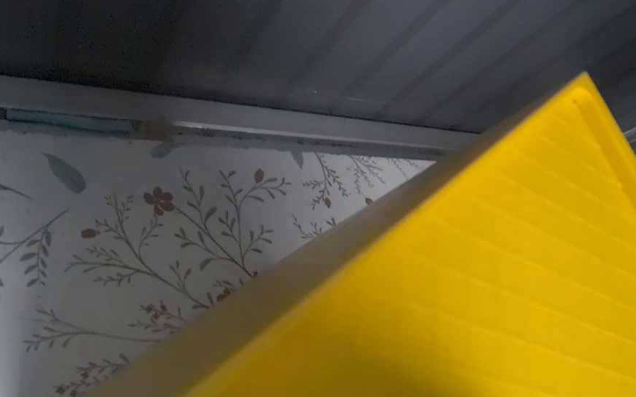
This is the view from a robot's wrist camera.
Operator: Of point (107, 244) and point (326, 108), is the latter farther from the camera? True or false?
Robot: True.
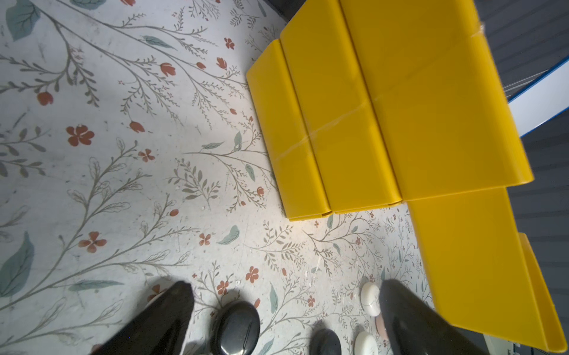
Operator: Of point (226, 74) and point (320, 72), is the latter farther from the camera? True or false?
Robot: False.
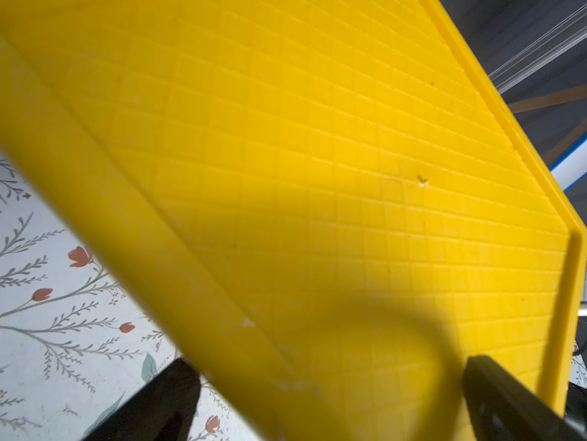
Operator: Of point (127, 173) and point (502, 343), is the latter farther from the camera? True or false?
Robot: True.
